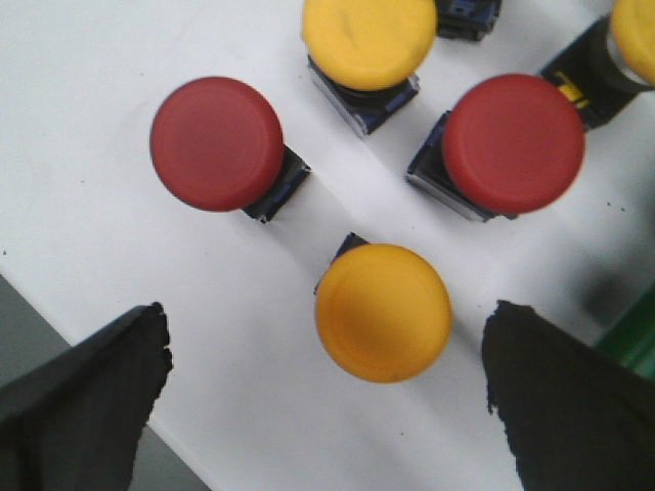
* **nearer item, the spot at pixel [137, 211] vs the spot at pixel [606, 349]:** the spot at pixel [606, 349]
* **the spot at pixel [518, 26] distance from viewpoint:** 21.2 cm
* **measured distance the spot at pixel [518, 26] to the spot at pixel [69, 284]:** 22.0 cm
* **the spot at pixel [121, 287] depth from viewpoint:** 21.6 cm
